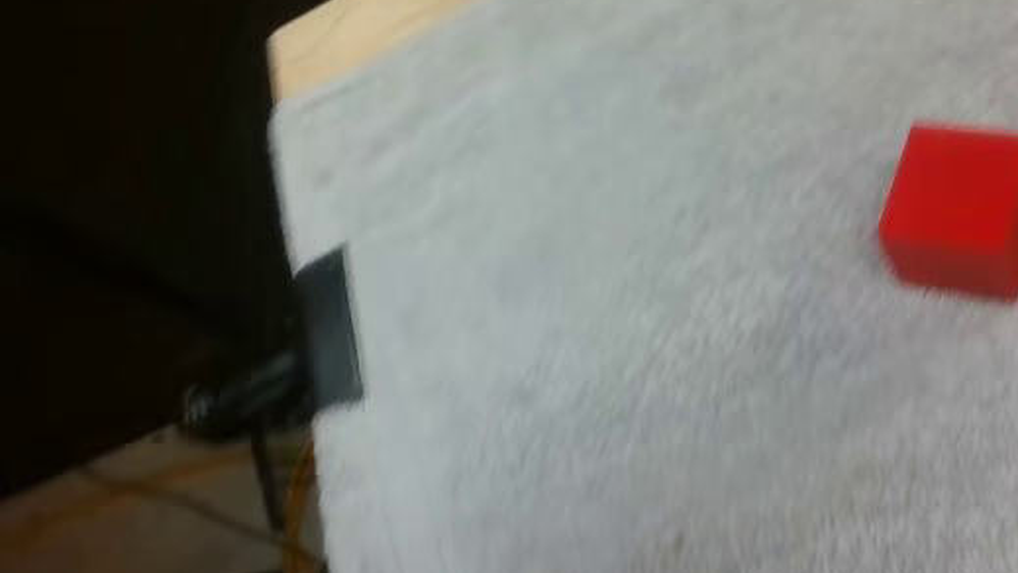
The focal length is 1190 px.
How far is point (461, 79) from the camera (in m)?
0.516
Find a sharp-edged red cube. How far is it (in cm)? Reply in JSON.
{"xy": [966, 203], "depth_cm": 35.8}
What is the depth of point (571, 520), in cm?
42.1
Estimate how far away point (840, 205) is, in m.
0.421
